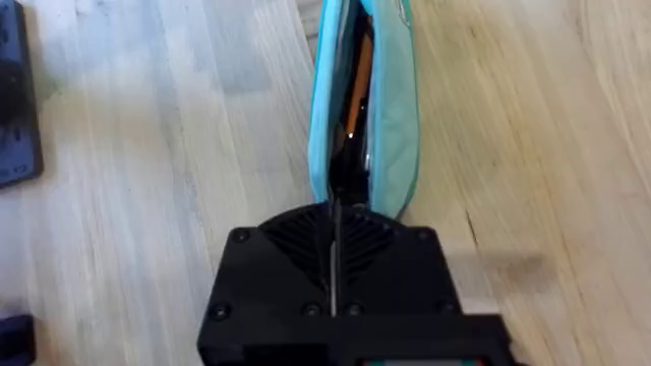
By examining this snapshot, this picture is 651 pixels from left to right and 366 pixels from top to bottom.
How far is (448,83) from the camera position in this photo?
12.94 inches

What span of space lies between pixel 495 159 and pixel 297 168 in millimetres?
170

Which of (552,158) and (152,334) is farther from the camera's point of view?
(152,334)

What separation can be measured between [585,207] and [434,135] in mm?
132

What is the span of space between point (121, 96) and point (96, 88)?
0.03m

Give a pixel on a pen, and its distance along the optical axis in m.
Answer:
(359,76), 0.286 m

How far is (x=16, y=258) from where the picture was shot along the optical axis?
360 mm

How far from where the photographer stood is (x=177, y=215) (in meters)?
0.34

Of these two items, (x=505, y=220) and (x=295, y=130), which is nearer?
(x=505, y=220)

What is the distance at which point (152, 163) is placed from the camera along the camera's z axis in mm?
356

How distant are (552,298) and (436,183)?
0.412 feet

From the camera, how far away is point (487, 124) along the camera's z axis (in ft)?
1.05

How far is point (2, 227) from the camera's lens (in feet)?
1.21

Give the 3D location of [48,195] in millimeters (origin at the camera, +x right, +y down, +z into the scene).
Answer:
(-277, 18, 366)

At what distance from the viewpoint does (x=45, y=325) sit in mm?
346

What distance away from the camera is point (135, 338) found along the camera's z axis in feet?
1.09

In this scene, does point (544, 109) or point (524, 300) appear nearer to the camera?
point (524, 300)

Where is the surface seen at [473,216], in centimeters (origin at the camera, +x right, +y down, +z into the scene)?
(11.9, 3.2, 30.9)

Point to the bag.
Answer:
(368, 101)
